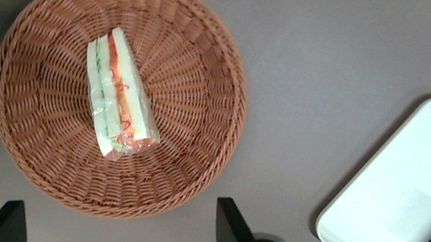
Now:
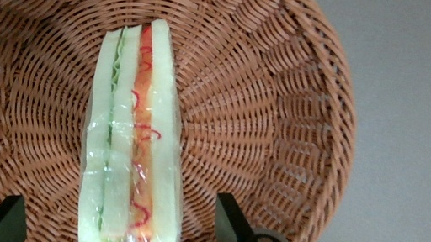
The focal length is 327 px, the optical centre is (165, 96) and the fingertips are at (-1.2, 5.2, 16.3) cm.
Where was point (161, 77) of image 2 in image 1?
[123, 58]
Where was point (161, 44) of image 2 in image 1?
[120, 41]
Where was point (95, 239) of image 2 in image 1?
[107, 140]
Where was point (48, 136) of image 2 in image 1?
[69, 116]
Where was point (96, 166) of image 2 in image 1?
[99, 109]
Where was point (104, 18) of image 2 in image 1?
[85, 35]
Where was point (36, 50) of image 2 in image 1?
[49, 65]
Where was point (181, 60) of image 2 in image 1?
[135, 48]
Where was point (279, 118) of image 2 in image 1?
[205, 69]
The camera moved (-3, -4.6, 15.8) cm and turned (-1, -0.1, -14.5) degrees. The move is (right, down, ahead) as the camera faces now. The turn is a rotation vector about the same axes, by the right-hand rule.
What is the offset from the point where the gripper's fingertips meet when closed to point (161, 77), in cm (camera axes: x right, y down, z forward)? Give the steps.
Same point in image 1: (123, 58)
Lens distortion: small
Corrected for the turn = (123, 58) rotated by (1, 0.1, 14.5) degrees = (135, 43)
Disparity in y = 43 - 77 = -34 px
Pixels from centre = 43 - 96 = -53 px
Depth = (focal length · move down - pixels from centre · move ahead) / disparity = (327 · (-4.6) - (-53) · 15.8) / (-34) = (-1504.2 - (-837.4)) / (-34) = -666.8 / (-34) = 19.6 cm
Right of the camera = (x - centre x) · depth / focal length = (161 - 165) · 19.6 / 327 = -0.2 cm
Down from the camera = (y - centre y) · depth / focal length = (77 - 96) · 19.6 / 327 = -1.1 cm
From the fingertips = (right, down, depth) - fingertips = (-0.2, -1.1, 19.6) - (-1.2, 5.2, 16.3) = (1.0, -6.3, 3.3) cm
Would closing now pinch that exact spot? no
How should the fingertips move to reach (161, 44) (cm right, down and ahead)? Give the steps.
Same point in image 1: (120, 41)
Lens distortion: small
Corrected for the turn = (120, 41) rotated by (1, 0.1, 14.5) degrees = (136, 26)
Disparity in x = 136 - 161 = -25 px
Pixels from centre = 136 - 165 = -29 px
Depth = (focal length · move right - pixels from centre · move ahead) / disparity = (327 · (-3) - (-29) · 15.8) / (-25) = (-981 - (-458.2)) / (-25) = -522.8 / (-25) = 20.9 cm
Right of the camera = (x - centre x) · depth / focal length = (161 - 165) · 20.9 / 327 = -0.3 cm
Down from the camera = (y - centre y) · depth / focal length = (44 - 96) · 20.9 / 327 = -3.3 cm
From the fingertips = (right, down, depth) - fingertips = (-0.3, -3.3, 20.9) - (-1.2, 5.2, 16.3) = (0.9, -8.5, 4.6) cm
Would closing now pinch that exact spot? no
